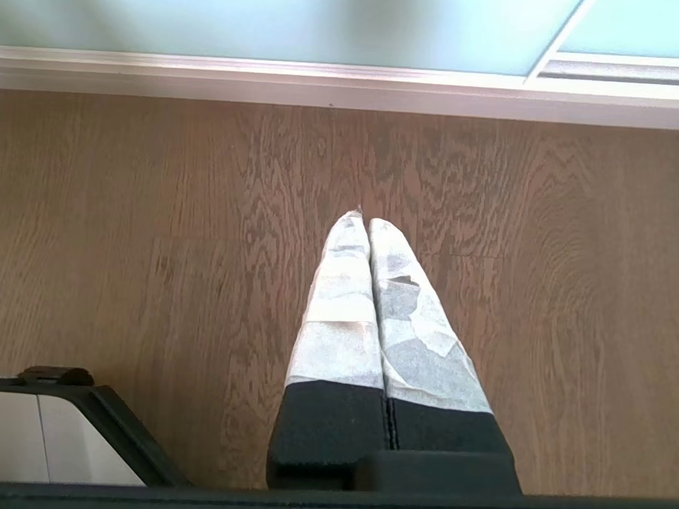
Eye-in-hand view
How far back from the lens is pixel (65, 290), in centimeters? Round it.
63 cm.
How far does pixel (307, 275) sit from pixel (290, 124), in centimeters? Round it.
I get 23 cm.
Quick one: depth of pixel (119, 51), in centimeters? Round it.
Maybe 63 cm.
